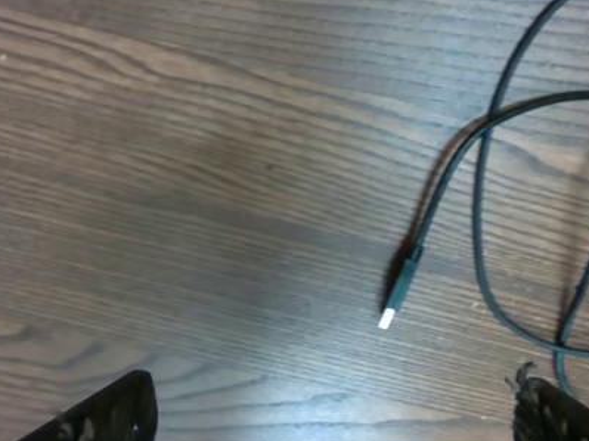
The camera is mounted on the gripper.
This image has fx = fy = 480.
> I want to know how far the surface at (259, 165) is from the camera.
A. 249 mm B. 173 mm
A. 249 mm
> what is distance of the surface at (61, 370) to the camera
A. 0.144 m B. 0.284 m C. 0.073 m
B. 0.284 m
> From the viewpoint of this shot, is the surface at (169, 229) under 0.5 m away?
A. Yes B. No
A. Yes
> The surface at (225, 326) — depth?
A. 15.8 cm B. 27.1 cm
B. 27.1 cm
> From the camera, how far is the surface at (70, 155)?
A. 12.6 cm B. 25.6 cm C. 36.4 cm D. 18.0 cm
B. 25.6 cm
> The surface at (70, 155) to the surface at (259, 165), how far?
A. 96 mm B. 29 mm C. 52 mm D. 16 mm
A. 96 mm
